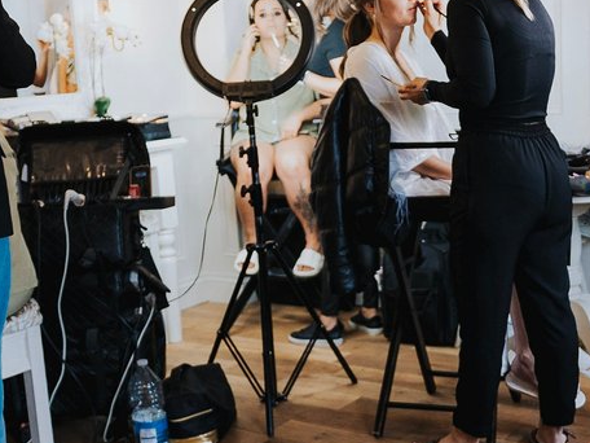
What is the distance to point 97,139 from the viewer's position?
3512 millimetres

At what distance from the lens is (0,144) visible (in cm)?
272

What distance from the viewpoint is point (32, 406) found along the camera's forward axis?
312cm

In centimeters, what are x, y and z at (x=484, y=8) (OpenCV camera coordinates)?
(50, -56, 274)

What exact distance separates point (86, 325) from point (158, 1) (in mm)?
2155

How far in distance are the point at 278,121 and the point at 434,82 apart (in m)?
1.99

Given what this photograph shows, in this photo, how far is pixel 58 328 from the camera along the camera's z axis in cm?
345

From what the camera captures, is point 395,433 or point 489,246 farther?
point 395,433

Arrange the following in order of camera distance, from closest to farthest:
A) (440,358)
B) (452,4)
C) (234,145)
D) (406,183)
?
1. (452,4)
2. (406,183)
3. (440,358)
4. (234,145)

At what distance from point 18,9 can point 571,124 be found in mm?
2344

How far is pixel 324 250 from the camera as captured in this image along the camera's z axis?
3387 mm

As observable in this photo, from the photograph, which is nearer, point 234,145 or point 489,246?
point 489,246

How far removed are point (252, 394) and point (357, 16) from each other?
141cm

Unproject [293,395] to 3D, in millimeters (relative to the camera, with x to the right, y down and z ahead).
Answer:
(-5, 630, 3828)

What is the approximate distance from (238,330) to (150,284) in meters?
1.43

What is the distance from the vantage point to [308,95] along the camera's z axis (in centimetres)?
489

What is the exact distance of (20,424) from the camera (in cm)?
355

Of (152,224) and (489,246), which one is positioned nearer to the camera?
(489,246)

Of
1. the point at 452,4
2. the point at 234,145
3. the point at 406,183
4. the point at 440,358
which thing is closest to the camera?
the point at 452,4

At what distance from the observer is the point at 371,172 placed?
3.23 meters

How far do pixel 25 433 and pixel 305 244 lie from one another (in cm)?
163

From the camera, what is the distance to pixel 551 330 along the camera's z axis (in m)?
2.95

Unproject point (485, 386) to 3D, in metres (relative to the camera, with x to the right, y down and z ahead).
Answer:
(0.54, 0.47, 2.94)
